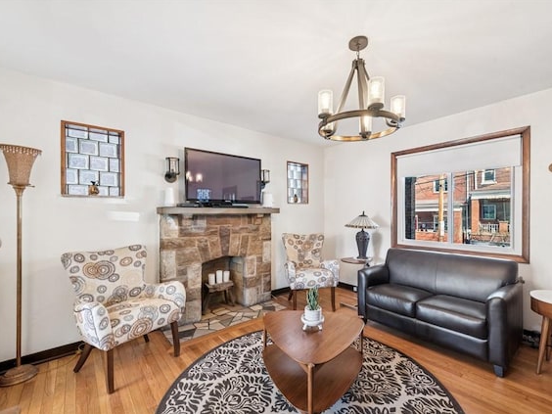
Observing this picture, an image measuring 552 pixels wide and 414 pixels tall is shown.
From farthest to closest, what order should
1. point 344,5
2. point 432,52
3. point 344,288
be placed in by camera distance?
point 344,288 > point 432,52 > point 344,5

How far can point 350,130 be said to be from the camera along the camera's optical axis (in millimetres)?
3890

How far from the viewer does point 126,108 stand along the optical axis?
9.73ft

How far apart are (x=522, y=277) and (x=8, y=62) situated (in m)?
5.15

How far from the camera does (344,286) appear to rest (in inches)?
181

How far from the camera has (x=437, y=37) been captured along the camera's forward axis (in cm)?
184

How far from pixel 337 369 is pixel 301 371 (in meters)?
0.26

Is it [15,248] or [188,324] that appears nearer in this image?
[15,248]

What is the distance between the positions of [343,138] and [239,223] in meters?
2.01

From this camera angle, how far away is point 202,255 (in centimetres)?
332

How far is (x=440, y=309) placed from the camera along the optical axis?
7.86 feet

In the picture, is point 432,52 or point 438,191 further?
point 438,191

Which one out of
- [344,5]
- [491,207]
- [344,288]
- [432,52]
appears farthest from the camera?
[344,288]

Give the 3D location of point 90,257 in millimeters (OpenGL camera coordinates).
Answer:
(-1641, -450, -2463)

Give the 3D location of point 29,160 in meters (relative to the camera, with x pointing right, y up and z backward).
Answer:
(-1.95, 0.38, -2.23)

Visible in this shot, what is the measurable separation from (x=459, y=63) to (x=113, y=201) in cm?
347

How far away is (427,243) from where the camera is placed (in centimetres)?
352

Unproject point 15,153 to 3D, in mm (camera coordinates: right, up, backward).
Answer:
(-1998, 415, -2153)

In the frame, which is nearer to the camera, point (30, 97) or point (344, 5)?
point (344, 5)

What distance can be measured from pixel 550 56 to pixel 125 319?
3.97 meters

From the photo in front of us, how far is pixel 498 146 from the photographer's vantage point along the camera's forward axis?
291 centimetres

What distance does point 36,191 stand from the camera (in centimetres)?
249

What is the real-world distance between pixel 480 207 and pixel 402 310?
1603 mm
